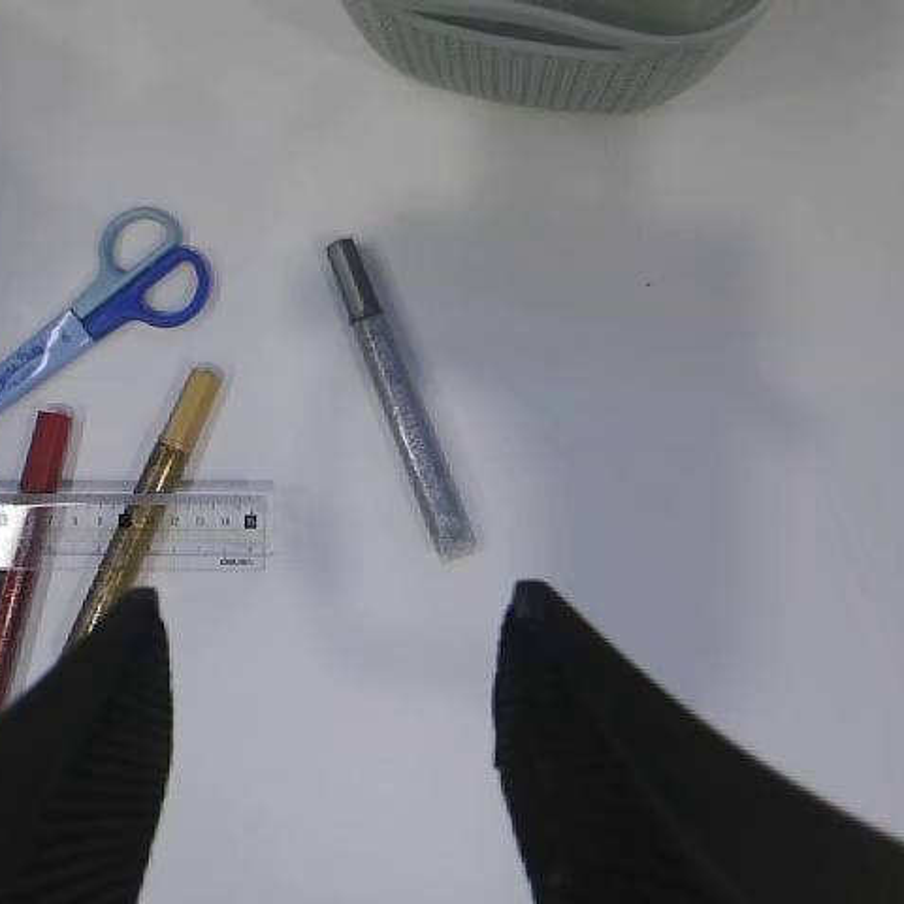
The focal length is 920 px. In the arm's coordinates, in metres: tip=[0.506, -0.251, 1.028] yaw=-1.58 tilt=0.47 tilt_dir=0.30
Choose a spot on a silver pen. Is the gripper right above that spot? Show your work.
Silver pen: pixel (439, 503)
Where the gripper would land: (409, 491)
Gap right in the image: about 0.011 m
Gap up in the image: about -0.005 m
Image right, in the arm's axes = (cos(yaw), sin(yaw)) = (cos(-1.58), sin(-1.58)) = (-0.009, -1.000)
Image up, in the arm's axes = (-sin(yaw), cos(yaw)) = (1.000, -0.009)
Move = gap right * image right + gap up * image up = 0.011 * (-0.009, -1.000) + (-0.005) * (1.000, -0.009) = (-0.005, -0.011) m
Goal = tip + move = (0.506, -0.251) + (-0.005, -0.011) = (0.501, -0.262) m
Distance to move = sqrt((-0.005)^2 + (-0.011)^2) = 0.012 m
Lined up (within 0.02 m)? 0.012 < 0.02, so yes
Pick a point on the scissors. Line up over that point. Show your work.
Scissors: pixel (113, 300)
Where the gripper would land: (409, 491)
Gap right in the image: about -0.120 m
Gap up in the image: about 0.077 m
Image right, in the arm's axes = (cos(yaw), sin(yaw)) = (cos(-1.58), sin(-1.58)) = (-0.009, -1.000)
Image up, in the arm's axes = (-sin(yaw), cos(yaw)) = (1.000, -0.009)
Move = gap right * image right + gap up * image up = -0.120 * (-0.009, -1.000) + 0.077 * (1.000, -0.009) = (0.078, 0.119) m
Goal = tip + move = (0.506, -0.251) + (0.078, 0.119) = (0.584, -0.132) m
Distance to move = sqrt(0.078^2 + 0.119^2) = 0.142 m
Lined up already (within 0.02 m)? 0.142 >= 0.02, so no
